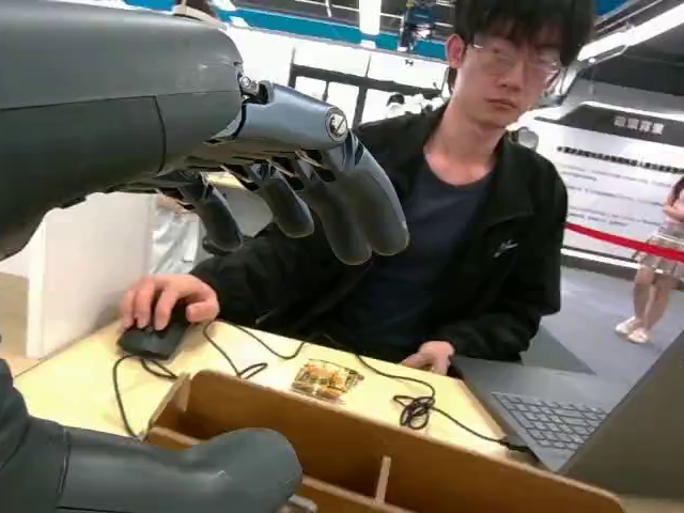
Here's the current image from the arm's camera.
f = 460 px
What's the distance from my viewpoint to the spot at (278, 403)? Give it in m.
0.205 metres
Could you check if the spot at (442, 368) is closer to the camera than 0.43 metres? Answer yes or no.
no
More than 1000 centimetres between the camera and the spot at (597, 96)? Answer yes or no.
no
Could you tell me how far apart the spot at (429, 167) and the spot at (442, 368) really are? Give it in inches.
12.5 inches
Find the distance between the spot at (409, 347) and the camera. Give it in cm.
80.9 centimetres
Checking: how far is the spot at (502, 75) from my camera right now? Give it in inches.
23.5 inches
